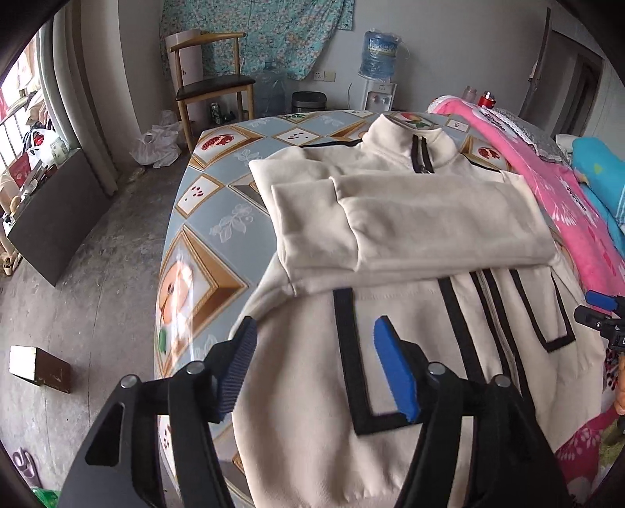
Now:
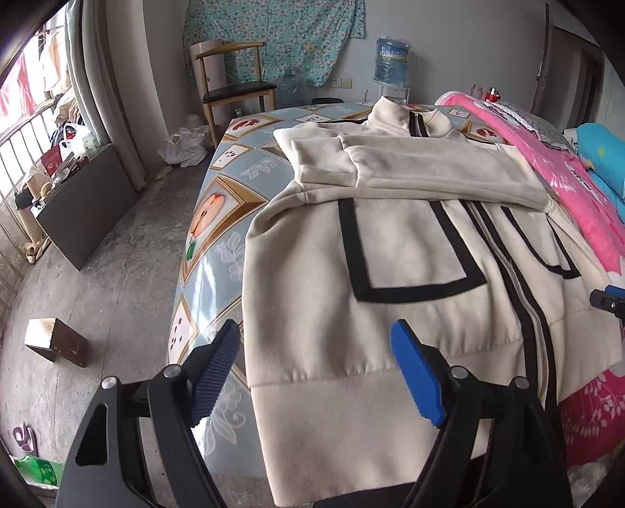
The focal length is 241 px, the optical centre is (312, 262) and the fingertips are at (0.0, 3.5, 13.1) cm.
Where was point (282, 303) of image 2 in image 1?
[279, 439]
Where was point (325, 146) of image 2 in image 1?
[316, 196]
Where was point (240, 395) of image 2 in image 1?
out of view
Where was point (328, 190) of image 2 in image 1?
[322, 279]
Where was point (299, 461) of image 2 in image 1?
out of view
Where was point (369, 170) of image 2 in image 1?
[374, 247]
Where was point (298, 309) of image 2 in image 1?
[297, 446]
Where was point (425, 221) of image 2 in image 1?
[433, 312]
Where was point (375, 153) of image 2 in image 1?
[378, 211]
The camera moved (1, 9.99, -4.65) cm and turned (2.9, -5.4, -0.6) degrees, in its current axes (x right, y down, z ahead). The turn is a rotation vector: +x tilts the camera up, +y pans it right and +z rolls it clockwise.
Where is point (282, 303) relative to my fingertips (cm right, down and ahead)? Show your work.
In image 1: (279, 439)
Lens distortion: too large to triangulate
Estimated depth ≈ 17.1 cm
Right of the camera = (x - centre x) × depth / focal length = (282 - 312) × 17.1 / 241 = -2.1 cm
Down from the camera = (y - centre y) × depth / focal length = (303 - 262) × 17.1 / 241 = 2.9 cm
From the fingertips = (right, down, depth) - fingertips = (-2.1, 2.9, 17.1) - (0.0, 3.5, 13.1) = (-2.1, -0.6, 4.0) cm
Between the fingers? no
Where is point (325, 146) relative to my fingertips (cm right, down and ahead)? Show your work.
In image 1: (316, 196)
Lens distortion: too large to triangulate
Estimated depth ≈ 29.3 cm
Right of the camera ≈ 1.8 cm
Down from the camera ≈ -15.5 cm
From the fingertips = (right, down, depth) - fingertips = (1.8, -15.5, 29.3) - (0.0, 3.5, 13.1) = (1.8, -19.0, 16.2) cm
Between the fingers? no
